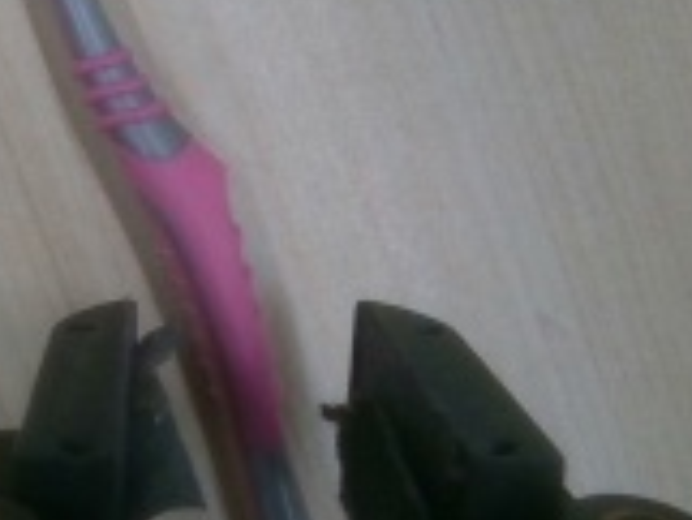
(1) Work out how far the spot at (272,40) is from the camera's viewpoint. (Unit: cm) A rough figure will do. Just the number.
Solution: 12
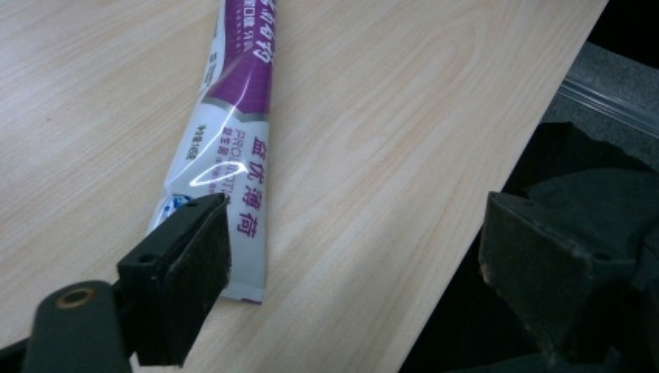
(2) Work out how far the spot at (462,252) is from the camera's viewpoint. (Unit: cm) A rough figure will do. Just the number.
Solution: 14
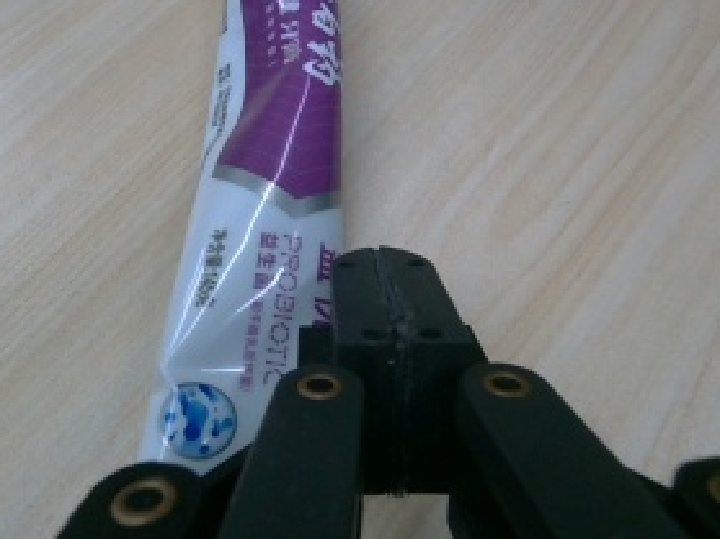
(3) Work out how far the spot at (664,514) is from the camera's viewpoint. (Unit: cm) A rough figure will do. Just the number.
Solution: 5
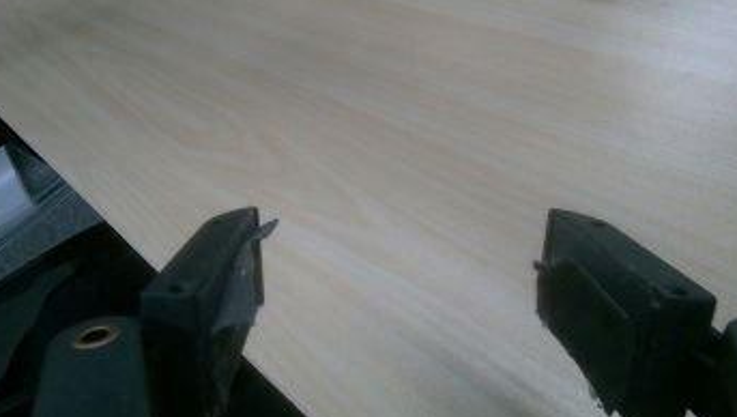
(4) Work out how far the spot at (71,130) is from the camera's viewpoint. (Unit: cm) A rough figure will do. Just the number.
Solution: 25
